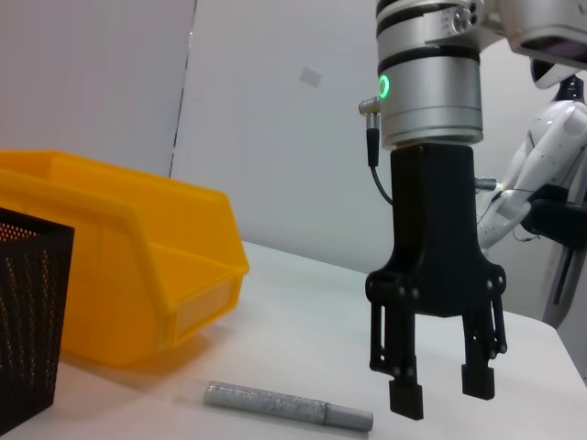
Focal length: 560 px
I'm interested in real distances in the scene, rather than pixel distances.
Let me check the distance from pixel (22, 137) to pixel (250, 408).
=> 39.3 centimetres
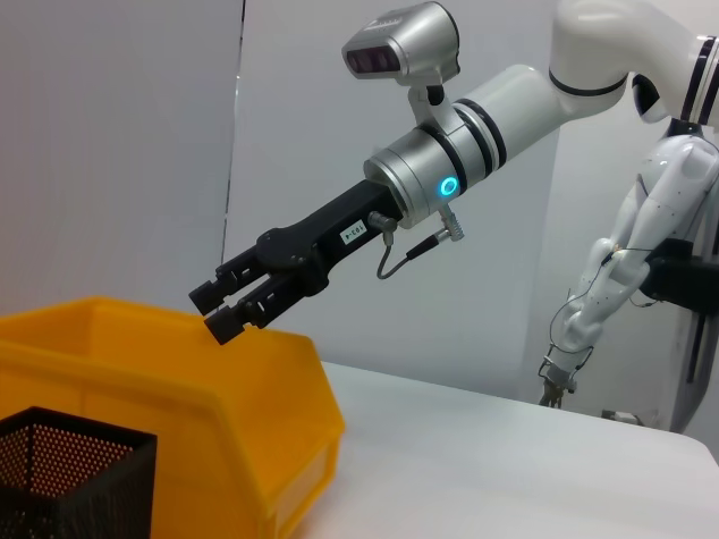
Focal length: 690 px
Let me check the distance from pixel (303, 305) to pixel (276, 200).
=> 14.1 centimetres
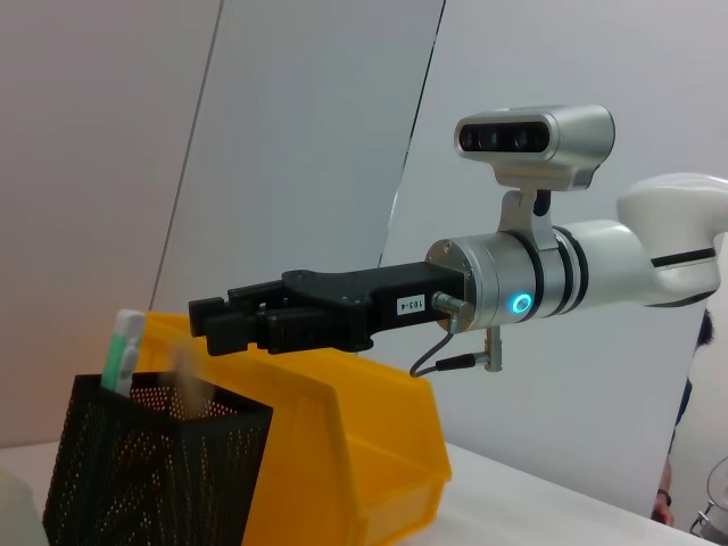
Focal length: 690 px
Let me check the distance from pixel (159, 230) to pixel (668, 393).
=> 58.7 centimetres
